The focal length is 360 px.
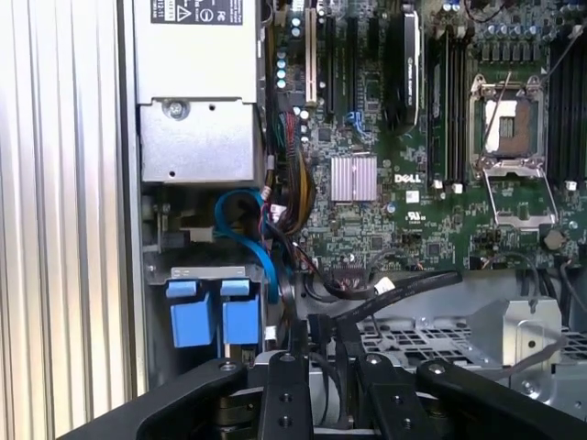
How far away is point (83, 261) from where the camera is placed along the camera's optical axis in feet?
1.189

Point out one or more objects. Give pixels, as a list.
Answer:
- black wire (404,284)
- blue cable (253,246)

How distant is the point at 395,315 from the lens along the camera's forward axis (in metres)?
0.374

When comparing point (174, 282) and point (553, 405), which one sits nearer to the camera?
point (174, 282)

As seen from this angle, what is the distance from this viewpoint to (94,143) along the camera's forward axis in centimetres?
35.8

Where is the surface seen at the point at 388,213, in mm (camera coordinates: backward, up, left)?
(-348, 10, -91)

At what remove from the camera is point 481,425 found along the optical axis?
3.74 inches

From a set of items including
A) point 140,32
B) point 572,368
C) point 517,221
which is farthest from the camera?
point 517,221

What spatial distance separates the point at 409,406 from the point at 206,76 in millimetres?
183

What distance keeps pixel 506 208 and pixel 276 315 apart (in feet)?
0.841

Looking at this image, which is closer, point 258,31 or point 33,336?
point 258,31

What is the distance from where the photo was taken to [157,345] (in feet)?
0.774

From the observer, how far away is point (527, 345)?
28.5 centimetres

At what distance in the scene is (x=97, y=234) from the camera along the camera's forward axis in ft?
1.187

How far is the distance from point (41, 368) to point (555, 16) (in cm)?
61.9

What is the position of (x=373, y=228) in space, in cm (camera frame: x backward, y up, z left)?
(-35.5, -0.5, -7.8)

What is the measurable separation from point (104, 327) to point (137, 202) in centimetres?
23.3

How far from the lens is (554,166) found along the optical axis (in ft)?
1.159
